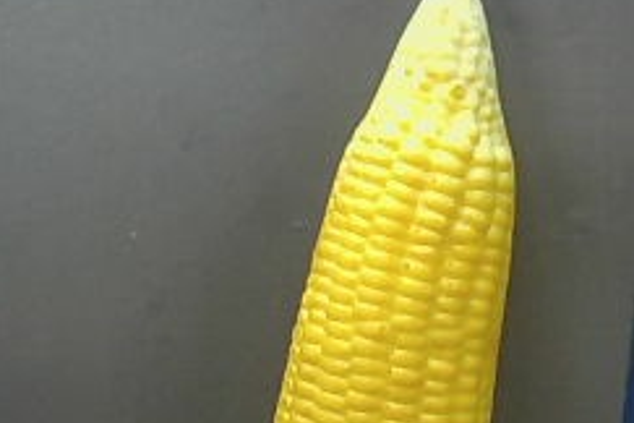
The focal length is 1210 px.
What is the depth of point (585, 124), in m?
0.279
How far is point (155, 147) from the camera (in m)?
0.298
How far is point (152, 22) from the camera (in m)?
0.292
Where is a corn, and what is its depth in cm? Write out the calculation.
Pixel: (387, 395)
Edge pixels: (288, 368), (491, 399)
Apparent size = √((491 − 288)² + (399 − 368)²) = 205 px
True size ≈ 4.5 cm
Depth = focal length × true size / apparent size = 1210 × 4.5 / 205 = 26.6 cm
